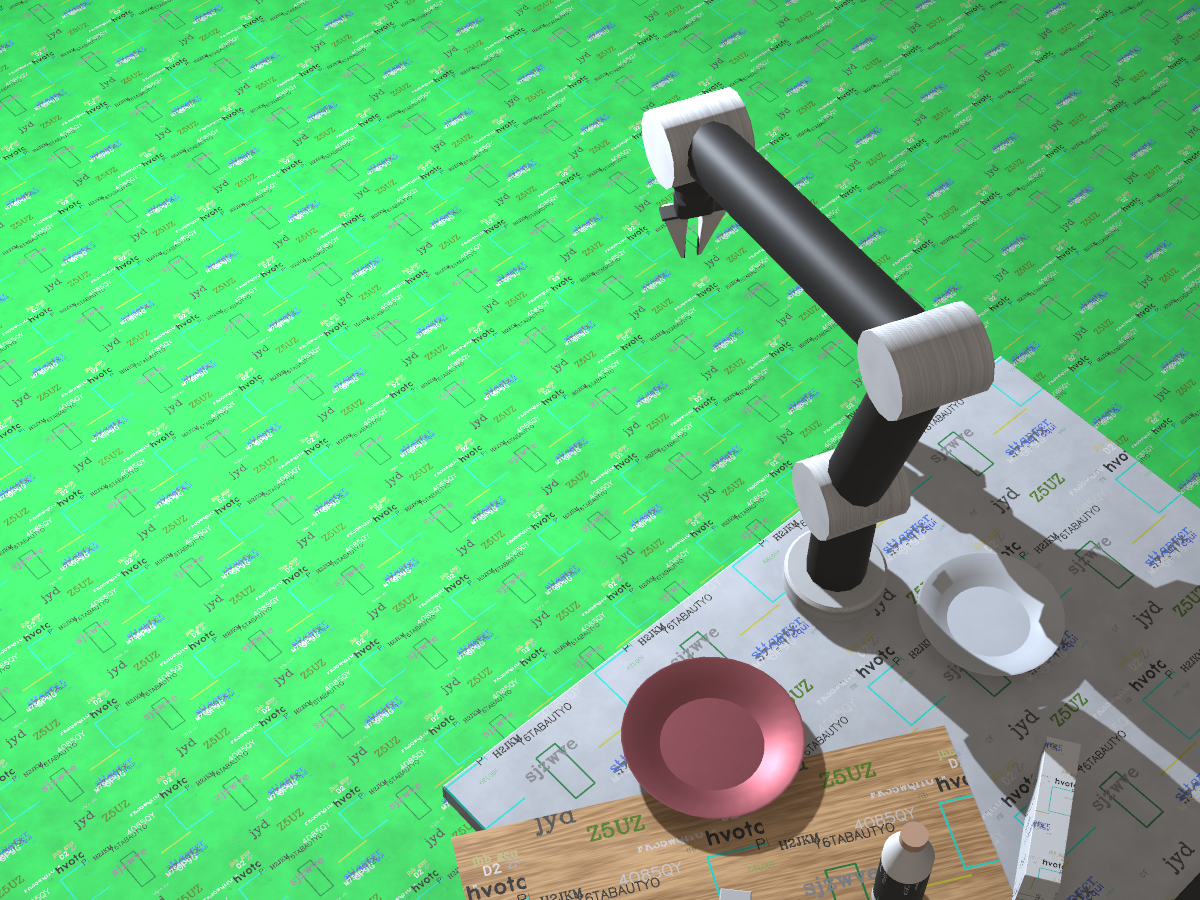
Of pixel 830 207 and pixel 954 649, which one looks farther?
pixel 830 207

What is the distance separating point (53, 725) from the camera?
11.356 feet

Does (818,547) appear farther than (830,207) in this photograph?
No

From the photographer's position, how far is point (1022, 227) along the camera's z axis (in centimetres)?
416.4

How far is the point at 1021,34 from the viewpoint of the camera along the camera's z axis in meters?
4.501

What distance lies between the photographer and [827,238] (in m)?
2.283

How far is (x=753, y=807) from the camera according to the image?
2.418 m

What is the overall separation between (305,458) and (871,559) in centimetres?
146.8

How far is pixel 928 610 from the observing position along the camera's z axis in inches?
101.96

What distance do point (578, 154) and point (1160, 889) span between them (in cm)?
227.1

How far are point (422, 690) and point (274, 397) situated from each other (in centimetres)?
68.4

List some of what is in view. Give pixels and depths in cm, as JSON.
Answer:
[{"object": "box", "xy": [1047, 821], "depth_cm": 232.9}, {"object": "plate", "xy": [713, 737], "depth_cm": 249.2}]

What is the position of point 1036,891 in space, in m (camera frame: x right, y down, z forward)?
(0.474, 0.480, 2.311)

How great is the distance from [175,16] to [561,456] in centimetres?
142.0

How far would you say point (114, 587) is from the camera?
3625mm

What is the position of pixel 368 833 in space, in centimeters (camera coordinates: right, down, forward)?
(-36.5, 60.5, 335.3)

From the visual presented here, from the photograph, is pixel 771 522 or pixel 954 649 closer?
pixel 954 649

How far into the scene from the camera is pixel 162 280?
4046 mm
